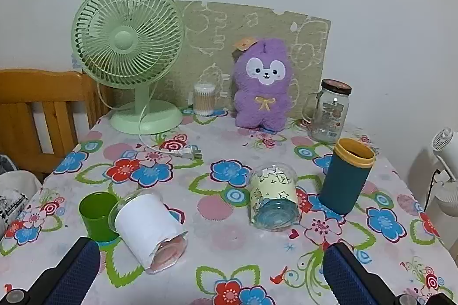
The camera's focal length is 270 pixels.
Tell me how wide the purple plush toy seen at (263,68) is. In centimeters, please. -> Approx. 12 cm
Which is the closer of the two, the purple plush toy seen at (263,68) or the green cup seen at (96,206)? -> The green cup
Based on this photo, what's the distance between the green cup seen at (96,206) and the purple plush toy seen at (263,68)? In centimeters, please. -> Approx. 46 cm
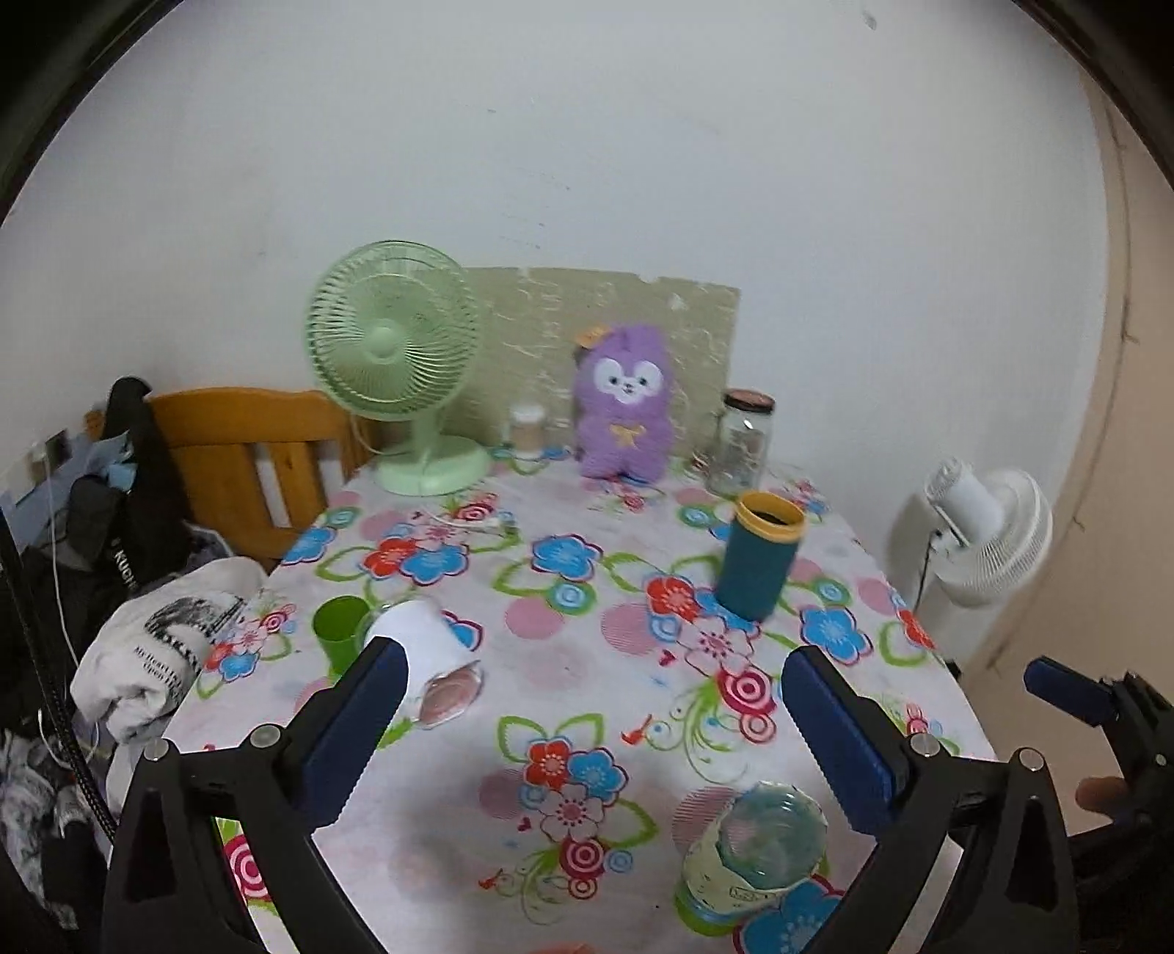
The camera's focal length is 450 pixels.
Which is the closer of the two, the green desk fan seen at (393,323) or the green cup seen at (336,621)? -> The green cup
Based on this photo, what's the distance between the green desk fan seen at (393,323) and the green cup seen at (336,621)? In centimeters, please. -> Approx. 31 cm
